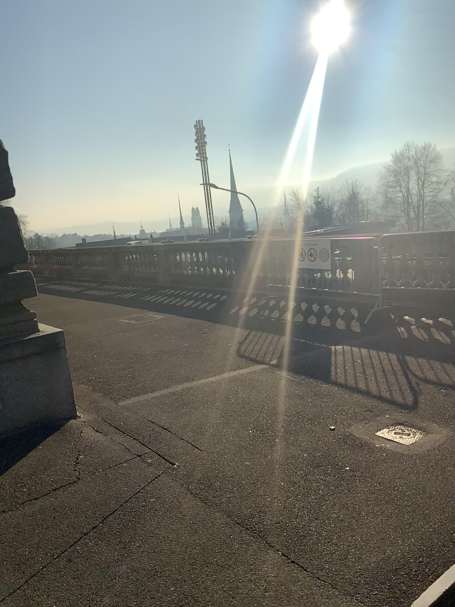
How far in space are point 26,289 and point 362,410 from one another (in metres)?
2.74

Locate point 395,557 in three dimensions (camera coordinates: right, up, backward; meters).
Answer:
(0.73, -1.12, -2.15)

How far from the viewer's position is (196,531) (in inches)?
96.1

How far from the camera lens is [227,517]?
100 inches

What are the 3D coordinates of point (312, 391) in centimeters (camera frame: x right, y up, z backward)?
(75, -82, -434)

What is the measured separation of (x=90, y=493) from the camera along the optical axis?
2859 millimetres

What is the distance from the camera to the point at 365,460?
3.01m

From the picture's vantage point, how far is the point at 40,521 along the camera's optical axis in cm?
261

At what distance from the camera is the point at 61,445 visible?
347 centimetres

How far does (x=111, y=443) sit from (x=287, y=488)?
4.39ft

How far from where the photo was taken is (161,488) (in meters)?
2.87

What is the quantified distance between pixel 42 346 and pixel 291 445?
2.05m

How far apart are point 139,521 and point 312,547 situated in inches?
34.7

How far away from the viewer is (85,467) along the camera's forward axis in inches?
125

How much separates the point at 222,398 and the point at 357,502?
5.89 ft

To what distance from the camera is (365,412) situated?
371cm

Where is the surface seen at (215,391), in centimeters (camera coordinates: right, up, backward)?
(-10, -83, -442)
